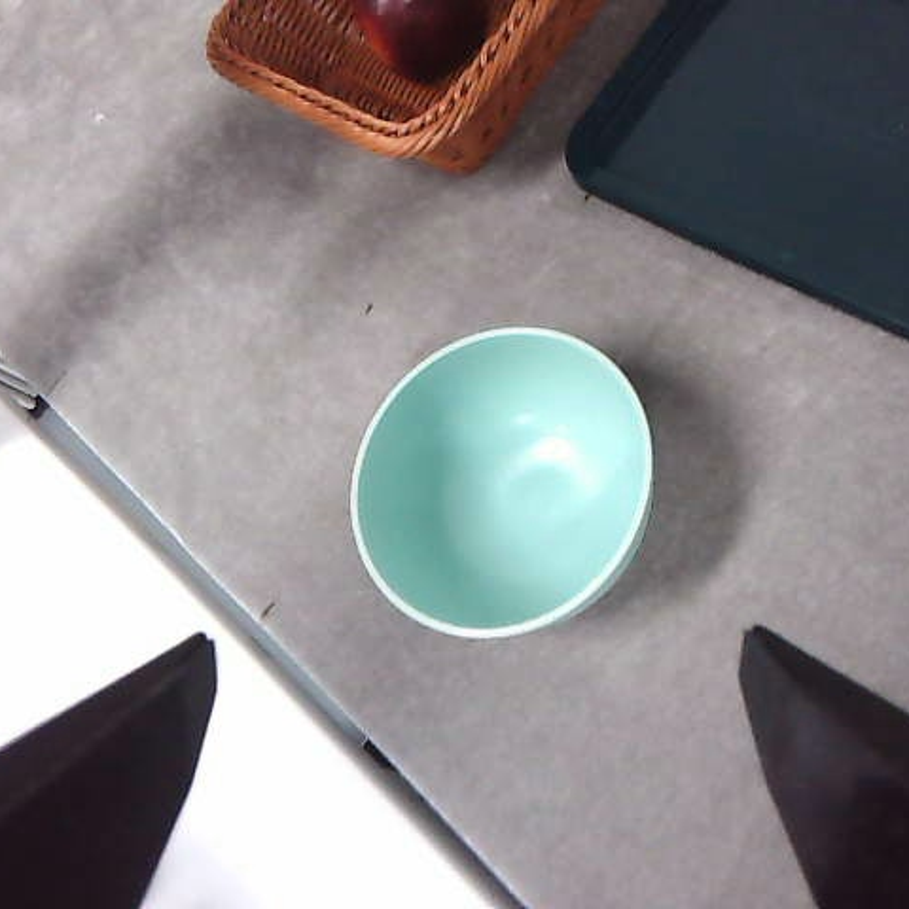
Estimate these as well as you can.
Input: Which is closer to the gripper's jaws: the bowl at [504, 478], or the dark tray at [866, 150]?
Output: The bowl
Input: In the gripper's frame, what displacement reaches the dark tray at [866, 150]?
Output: Right: 161 mm, up: 60 mm, forward: 275 mm
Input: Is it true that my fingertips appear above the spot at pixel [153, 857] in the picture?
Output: Yes
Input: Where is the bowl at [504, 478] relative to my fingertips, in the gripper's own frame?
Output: Right: 11 mm, down: 73 mm, forward: 239 mm
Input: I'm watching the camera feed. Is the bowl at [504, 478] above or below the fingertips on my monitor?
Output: Above
